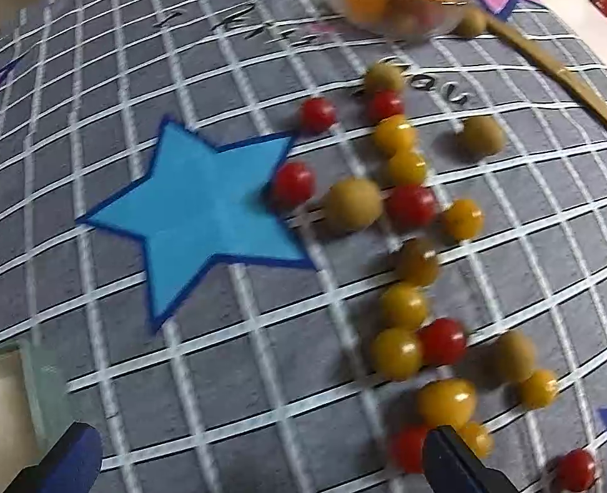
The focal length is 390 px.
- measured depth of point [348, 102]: 22.8 cm.
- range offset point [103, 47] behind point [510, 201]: 6.4 cm.
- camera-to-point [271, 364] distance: 16.5 cm.
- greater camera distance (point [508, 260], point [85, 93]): Point [85, 93].
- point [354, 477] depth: 14.4 cm.
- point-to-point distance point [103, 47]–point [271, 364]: 29.1 cm.
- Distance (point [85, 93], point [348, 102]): 19.0 cm.
